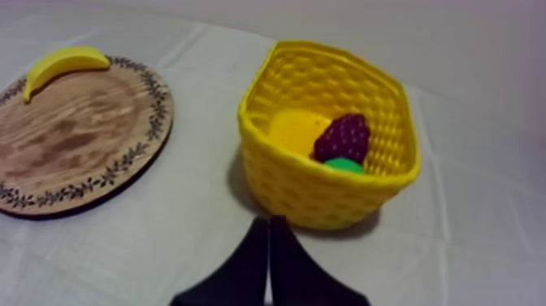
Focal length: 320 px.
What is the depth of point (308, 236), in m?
0.325
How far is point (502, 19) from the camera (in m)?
0.499
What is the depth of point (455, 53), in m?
0.574
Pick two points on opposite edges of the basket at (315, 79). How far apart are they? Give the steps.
Actual size ≈ 16.4 cm
Edge pixels: (245, 96), (404, 186)
Size in the image = √((404 - 245)² + (186 - 96)²) = 183 px
